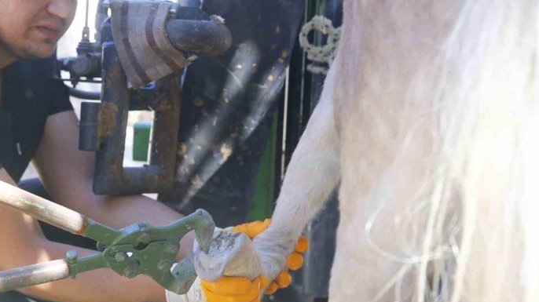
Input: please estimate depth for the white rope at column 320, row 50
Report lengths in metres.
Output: It's about 2.74 meters away.
